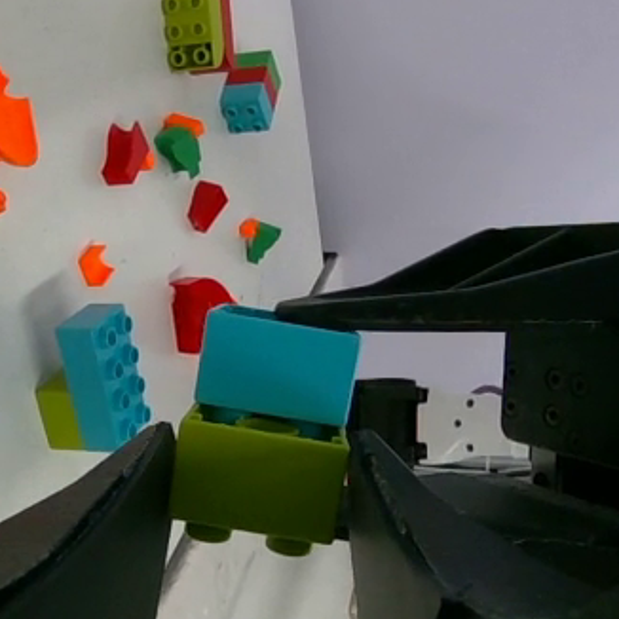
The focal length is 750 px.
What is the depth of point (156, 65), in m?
0.464
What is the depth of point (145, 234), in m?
0.453
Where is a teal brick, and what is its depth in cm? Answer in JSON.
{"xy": [280, 367], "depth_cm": 14.9}
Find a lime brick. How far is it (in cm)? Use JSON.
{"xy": [259, 477], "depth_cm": 14.0}
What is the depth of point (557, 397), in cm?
19.8
